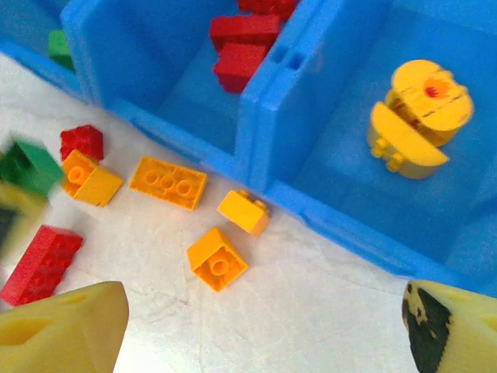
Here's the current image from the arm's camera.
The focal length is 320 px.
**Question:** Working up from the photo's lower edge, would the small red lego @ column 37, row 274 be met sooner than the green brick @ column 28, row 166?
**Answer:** yes

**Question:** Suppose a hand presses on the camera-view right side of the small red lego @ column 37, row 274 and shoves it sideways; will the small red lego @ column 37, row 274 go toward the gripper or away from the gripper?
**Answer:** away from the gripper

